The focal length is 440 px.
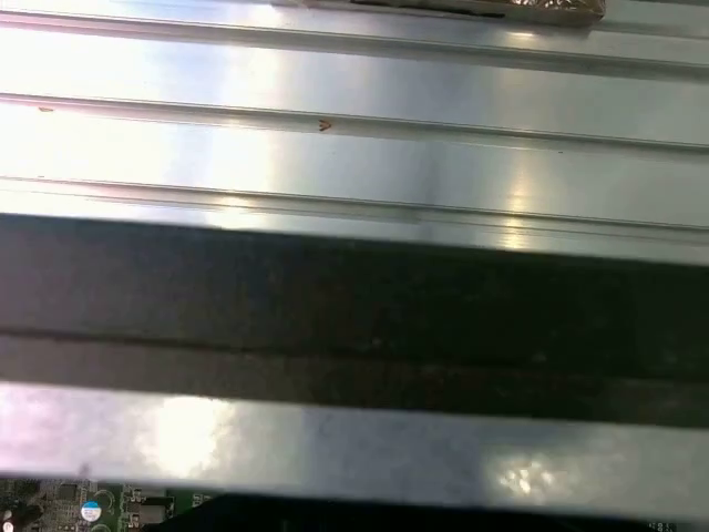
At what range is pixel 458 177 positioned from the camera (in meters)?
0.21

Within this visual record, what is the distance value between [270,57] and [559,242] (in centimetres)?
16.7

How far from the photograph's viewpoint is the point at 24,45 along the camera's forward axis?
21.0 centimetres

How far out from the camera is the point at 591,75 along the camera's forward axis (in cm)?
21.4

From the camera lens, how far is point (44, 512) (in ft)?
0.57

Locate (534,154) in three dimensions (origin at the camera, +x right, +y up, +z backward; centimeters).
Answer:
(8.9, 5.7, -21.3)

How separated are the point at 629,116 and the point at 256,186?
0.18 meters

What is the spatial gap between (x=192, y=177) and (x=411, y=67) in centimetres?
11.9

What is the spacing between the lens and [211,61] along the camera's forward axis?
0.21 meters

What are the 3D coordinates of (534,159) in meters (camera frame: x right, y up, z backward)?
(0.089, 0.054, -0.213)

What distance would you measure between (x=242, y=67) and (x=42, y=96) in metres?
0.10

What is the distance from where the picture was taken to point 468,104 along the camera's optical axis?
213mm

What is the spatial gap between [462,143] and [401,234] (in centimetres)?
5.4

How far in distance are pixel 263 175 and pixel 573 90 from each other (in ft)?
0.52

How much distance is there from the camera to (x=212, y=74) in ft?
0.70

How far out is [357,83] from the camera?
21.4cm

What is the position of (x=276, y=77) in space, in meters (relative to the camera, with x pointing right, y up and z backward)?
(-0.037, 0.094, -0.213)

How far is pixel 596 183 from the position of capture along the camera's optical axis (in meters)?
0.21
